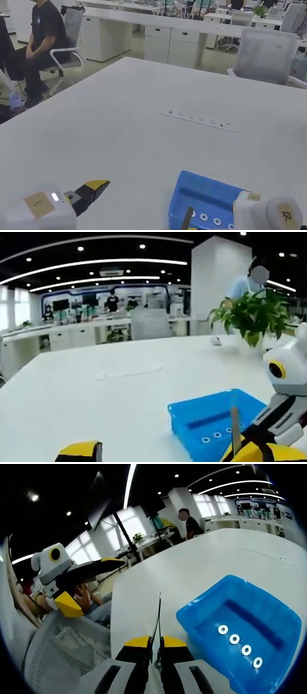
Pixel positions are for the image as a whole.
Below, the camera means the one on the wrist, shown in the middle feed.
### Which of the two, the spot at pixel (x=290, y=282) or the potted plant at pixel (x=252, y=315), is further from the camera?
spot at pixel (x=290, y=282)

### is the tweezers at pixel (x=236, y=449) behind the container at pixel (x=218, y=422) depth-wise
No.

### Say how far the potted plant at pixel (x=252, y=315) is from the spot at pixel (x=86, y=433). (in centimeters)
68.9

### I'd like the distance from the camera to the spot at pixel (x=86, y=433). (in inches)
11.7

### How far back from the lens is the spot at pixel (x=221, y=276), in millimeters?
2905

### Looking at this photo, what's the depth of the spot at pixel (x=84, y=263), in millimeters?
4205

